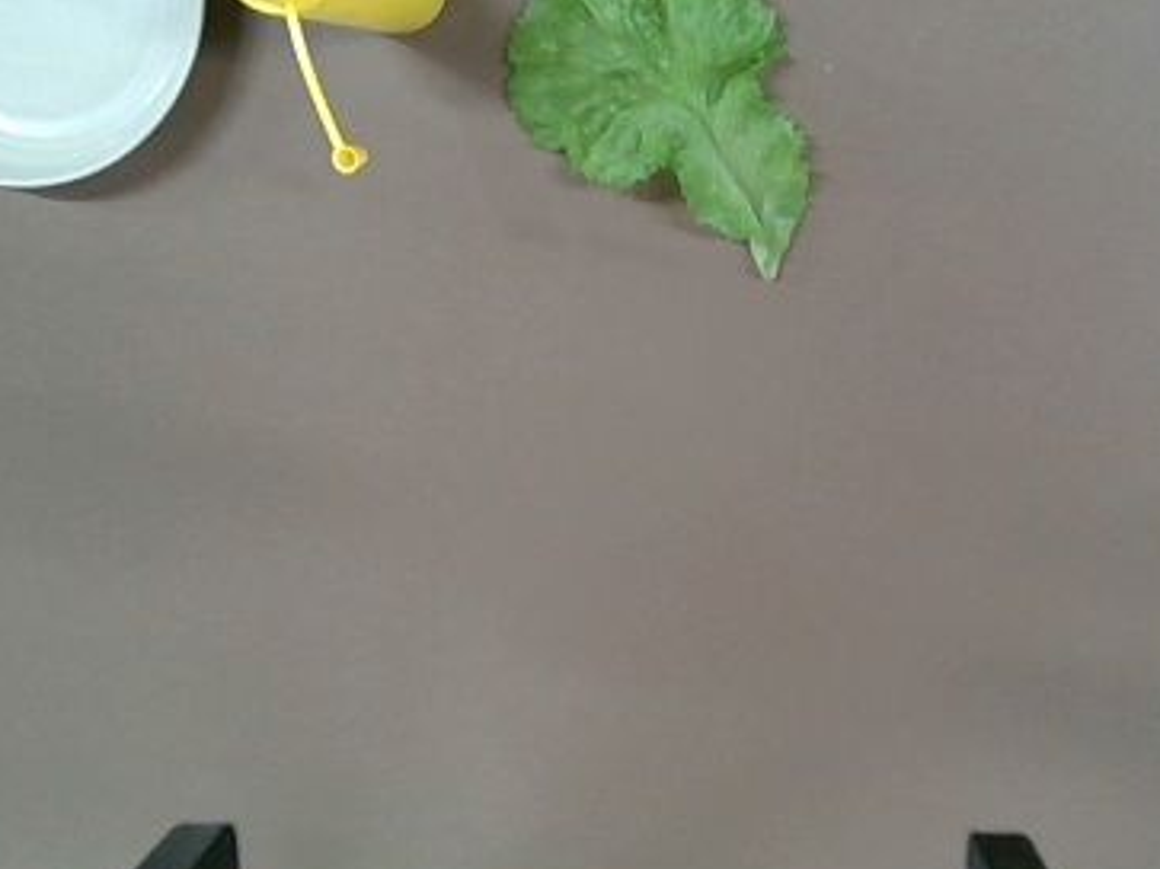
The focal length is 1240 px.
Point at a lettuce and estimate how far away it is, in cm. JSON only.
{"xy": [640, 46], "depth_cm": 54.9}
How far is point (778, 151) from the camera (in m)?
0.557
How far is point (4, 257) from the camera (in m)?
0.618
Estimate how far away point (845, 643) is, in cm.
62.2
